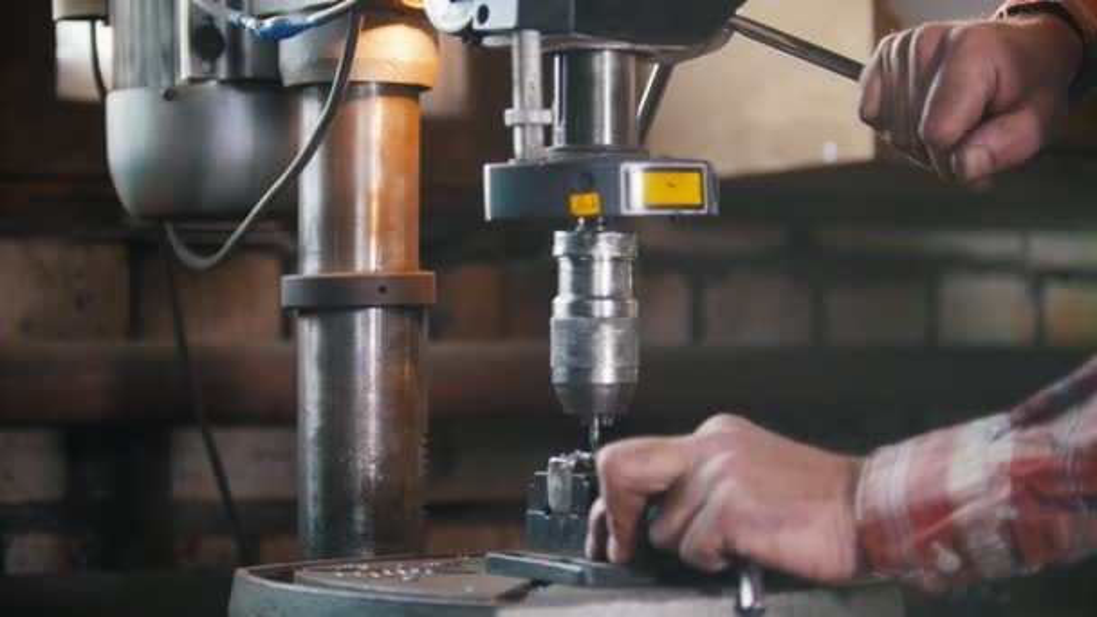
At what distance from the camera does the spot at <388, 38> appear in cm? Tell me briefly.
Somewhere near 190 cm.
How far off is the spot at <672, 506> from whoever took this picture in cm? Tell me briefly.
Roughly 160 cm.
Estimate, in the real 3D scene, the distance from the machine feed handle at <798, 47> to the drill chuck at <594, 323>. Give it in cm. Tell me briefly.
Straight line: 27 cm.
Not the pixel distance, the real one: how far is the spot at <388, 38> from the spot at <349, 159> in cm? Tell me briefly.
9 cm
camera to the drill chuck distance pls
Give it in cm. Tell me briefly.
166 cm, roughly.
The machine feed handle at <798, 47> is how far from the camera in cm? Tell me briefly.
Around 180 cm.
